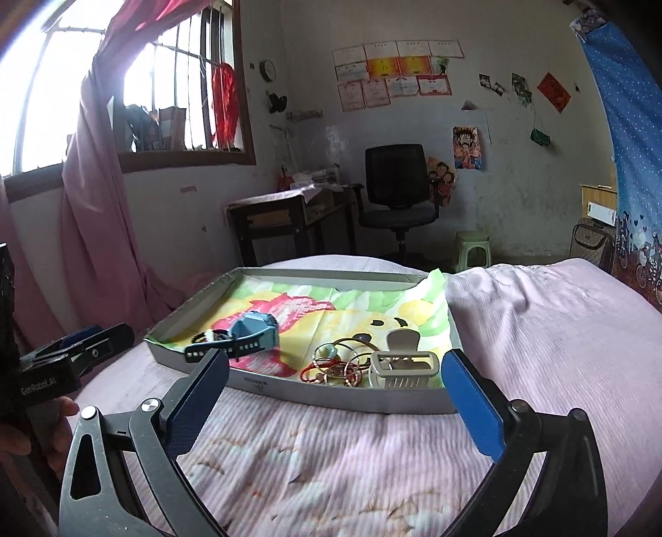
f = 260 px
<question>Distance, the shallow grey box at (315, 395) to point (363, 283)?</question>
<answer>approximately 24.7 cm</answer>
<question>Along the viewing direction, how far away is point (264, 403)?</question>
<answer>approximately 20.8 cm</answer>
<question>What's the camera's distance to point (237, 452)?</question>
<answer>approximately 15.3 cm</answer>
